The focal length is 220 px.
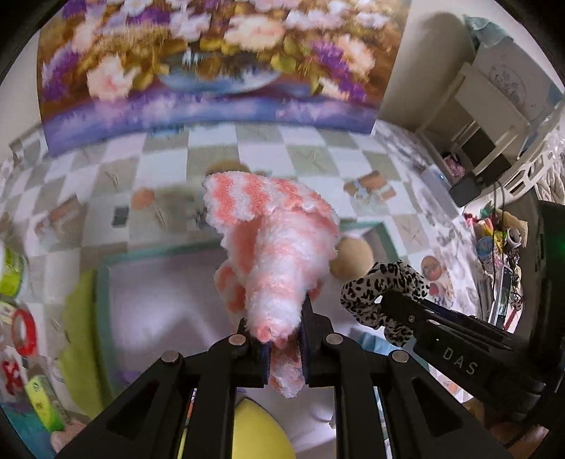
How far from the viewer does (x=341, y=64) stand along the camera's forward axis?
23.5 centimetres

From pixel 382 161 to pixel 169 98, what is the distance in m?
0.34

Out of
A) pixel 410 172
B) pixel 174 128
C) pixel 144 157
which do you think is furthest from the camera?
pixel 410 172

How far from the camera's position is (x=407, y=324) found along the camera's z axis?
0.399 ft

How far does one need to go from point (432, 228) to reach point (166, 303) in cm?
38.0

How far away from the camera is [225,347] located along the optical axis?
0.243 ft

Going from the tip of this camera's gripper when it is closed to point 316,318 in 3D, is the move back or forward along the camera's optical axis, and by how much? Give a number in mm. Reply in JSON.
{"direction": "back", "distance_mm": 38}

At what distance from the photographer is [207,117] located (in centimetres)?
25.8

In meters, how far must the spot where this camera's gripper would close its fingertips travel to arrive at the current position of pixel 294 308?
0.04

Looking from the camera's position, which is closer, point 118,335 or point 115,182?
point 118,335

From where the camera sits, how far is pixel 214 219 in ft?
0.37

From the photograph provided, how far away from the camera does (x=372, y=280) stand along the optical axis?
148mm

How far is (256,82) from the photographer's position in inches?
9.35

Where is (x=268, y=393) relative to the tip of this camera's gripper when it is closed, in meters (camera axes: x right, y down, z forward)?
(-0.011, 0.096, 0.023)

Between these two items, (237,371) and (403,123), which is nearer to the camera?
(237,371)

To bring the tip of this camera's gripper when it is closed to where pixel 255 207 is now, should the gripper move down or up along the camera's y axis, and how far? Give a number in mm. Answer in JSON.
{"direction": "up", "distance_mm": 51}

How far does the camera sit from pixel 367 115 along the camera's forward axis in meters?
0.32

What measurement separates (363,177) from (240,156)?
176 millimetres

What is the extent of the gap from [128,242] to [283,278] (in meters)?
0.18

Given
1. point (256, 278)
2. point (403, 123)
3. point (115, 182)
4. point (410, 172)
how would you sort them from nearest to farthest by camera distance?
1. point (256, 278)
2. point (115, 182)
3. point (410, 172)
4. point (403, 123)

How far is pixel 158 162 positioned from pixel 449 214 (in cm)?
48.7

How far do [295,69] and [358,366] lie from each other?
334 mm

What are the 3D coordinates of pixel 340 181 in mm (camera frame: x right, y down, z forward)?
(78, -81, 274)

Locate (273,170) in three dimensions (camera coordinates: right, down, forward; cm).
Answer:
(-1.0, -8.8, 25.4)

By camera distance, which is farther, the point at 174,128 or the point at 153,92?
the point at 174,128

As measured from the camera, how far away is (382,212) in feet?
0.90

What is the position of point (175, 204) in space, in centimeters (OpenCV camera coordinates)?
(-11.2, -4.1, 20.7)
